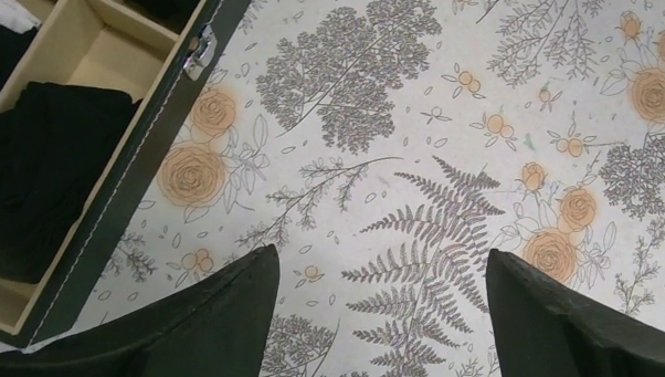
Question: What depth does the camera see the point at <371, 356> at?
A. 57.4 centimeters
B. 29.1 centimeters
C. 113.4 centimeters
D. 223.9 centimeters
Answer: B

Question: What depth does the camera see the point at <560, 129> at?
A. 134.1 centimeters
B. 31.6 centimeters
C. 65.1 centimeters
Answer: B

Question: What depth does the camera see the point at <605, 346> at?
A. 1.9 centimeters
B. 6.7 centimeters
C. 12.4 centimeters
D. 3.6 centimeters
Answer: B

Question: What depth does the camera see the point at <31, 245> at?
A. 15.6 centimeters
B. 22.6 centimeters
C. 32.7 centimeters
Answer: B

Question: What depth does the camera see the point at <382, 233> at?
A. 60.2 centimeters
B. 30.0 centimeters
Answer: B

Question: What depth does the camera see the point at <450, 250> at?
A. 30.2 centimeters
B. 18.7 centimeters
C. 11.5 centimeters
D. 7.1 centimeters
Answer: A

